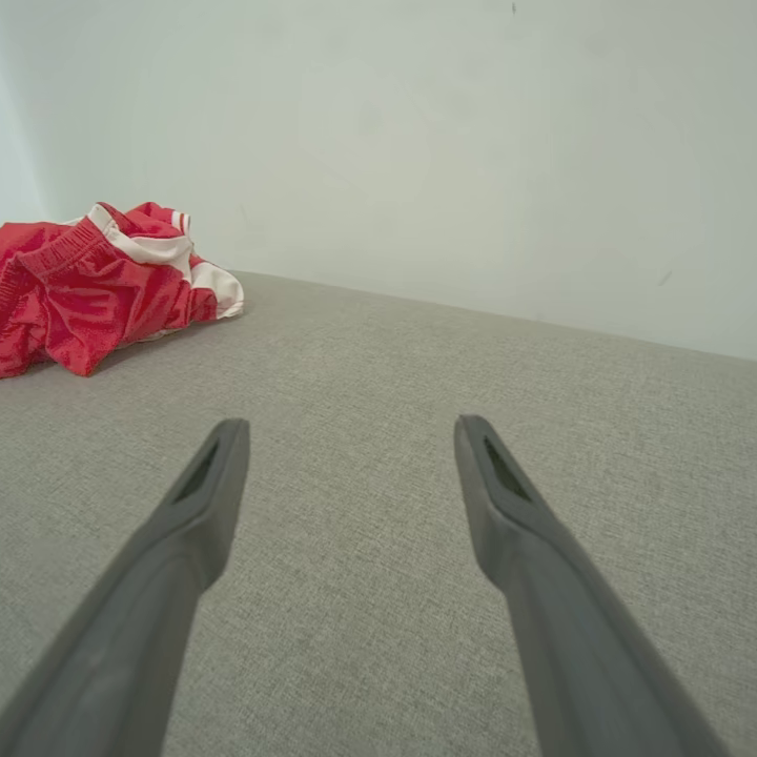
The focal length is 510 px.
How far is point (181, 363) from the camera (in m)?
0.378
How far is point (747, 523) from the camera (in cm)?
22.0
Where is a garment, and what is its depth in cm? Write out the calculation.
Pixel: (81, 287)
Opposite edges: (64, 224), (95, 366)
Size in the image = √((95 − 64)² + (366 − 224)²) = 145 px
Actual size ≈ 9.9 cm
Depth = focal length × actual size ÷ size in the image = 510 × 9.9 ÷ 145 = 34.8 cm
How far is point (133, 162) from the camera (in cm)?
86.4
